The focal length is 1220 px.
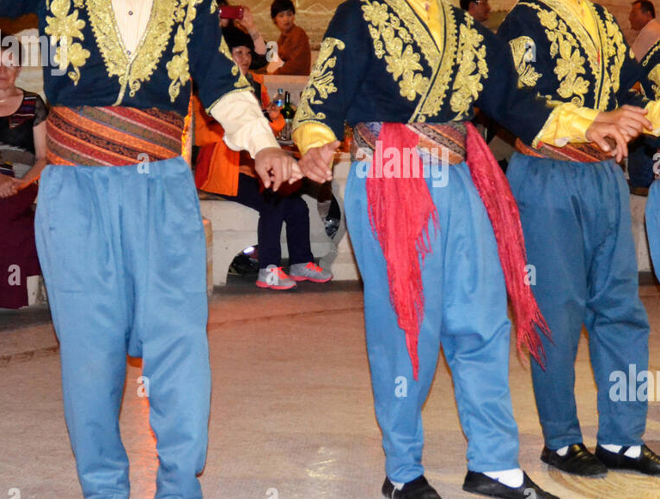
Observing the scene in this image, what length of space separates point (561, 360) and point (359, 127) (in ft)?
3.17

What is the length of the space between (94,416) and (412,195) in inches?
41.1

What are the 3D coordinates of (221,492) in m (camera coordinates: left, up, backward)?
(0.32, -0.72, -3.70)

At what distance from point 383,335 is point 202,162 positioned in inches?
159

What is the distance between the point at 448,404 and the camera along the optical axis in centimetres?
479

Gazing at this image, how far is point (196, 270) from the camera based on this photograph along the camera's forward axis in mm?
3241

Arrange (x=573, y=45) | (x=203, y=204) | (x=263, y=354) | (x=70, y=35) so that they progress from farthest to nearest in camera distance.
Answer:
(x=203, y=204) → (x=263, y=354) → (x=573, y=45) → (x=70, y=35)

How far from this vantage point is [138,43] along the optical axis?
321 cm

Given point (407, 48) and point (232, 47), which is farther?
point (232, 47)

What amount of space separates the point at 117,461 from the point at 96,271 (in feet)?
1.76

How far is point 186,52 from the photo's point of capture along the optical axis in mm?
3288

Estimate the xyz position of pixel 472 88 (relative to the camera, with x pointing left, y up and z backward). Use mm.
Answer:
(-418, 472, -3568)

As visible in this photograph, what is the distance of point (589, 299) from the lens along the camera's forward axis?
384 cm

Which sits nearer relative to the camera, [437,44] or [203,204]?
[437,44]

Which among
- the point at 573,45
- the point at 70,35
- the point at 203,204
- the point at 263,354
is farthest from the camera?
the point at 203,204

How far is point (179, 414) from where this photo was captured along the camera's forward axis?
3208 millimetres

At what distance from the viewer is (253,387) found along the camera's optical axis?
16.4ft

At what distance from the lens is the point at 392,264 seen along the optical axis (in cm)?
345

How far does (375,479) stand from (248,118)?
1.25 metres

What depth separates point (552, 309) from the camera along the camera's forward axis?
3.75 meters

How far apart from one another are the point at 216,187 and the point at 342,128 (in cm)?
393

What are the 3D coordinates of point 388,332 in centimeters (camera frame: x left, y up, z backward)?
(-17, -24, -355)
